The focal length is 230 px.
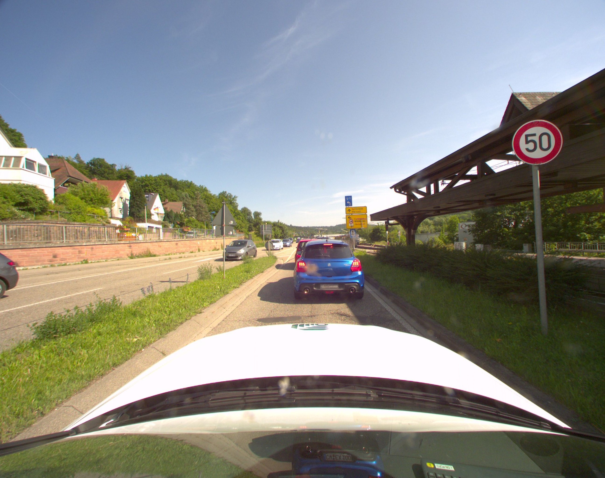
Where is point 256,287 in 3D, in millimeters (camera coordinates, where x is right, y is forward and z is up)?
(-1580, 7105, -1551)

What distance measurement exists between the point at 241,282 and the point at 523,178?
746cm

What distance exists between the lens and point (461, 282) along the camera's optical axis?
19.2 feet

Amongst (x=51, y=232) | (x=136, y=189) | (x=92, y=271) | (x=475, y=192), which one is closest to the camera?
(x=475, y=192)

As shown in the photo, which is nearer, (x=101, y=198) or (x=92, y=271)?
(x=92, y=271)

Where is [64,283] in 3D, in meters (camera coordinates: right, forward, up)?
(-8.94, 8.36, -1.69)

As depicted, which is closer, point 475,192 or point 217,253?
point 475,192

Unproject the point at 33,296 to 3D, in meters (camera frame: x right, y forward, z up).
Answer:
(-7.78, 6.44, -1.65)

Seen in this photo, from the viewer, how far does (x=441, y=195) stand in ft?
25.3

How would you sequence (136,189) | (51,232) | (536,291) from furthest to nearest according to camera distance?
1. (136,189)
2. (51,232)
3. (536,291)

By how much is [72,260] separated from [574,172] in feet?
70.8

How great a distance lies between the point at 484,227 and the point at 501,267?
106ft

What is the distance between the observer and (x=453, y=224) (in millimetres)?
61955

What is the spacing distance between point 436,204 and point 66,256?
64.1ft

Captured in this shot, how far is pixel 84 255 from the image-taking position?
1419 cm

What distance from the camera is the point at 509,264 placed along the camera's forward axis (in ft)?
14.7

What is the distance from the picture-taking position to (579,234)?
1922 centimetres

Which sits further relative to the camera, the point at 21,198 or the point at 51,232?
the point at 51,232

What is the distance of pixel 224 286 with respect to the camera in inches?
247

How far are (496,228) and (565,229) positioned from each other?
974 centimetres

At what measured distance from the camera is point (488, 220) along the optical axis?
30.6 m

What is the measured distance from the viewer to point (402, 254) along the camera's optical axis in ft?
30.4

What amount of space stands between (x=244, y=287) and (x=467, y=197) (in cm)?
705
